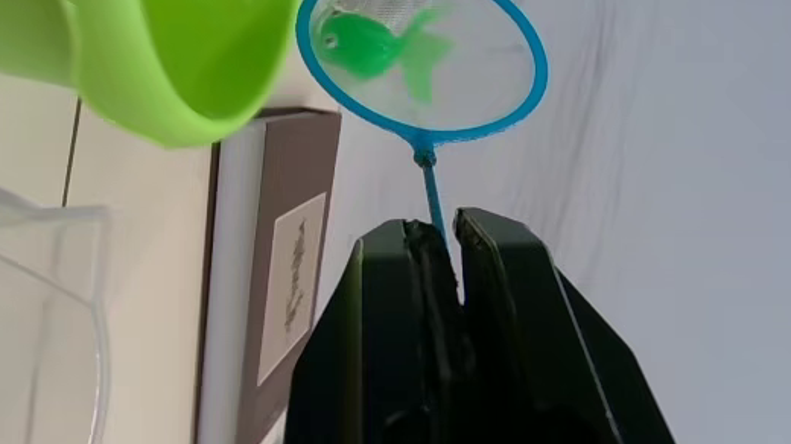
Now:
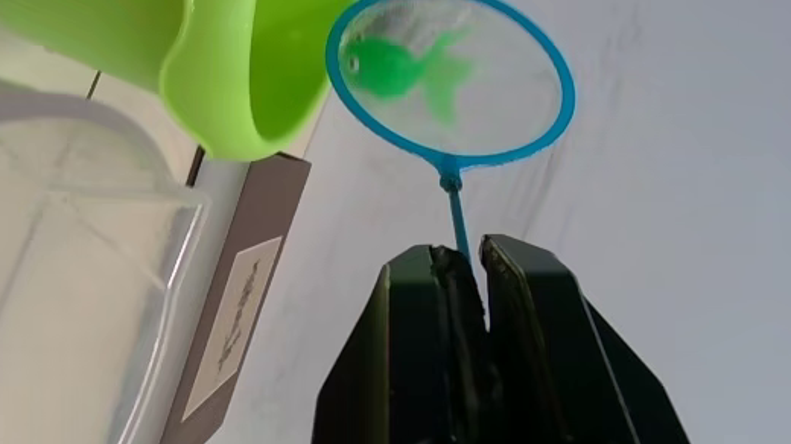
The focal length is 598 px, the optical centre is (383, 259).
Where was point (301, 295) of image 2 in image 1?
hidden
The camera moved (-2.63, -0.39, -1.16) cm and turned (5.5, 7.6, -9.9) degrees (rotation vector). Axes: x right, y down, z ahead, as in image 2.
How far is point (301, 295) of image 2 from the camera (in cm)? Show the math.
Match in image 1: hidden, so can't triangulate
Depth ≈ 66.0 cm
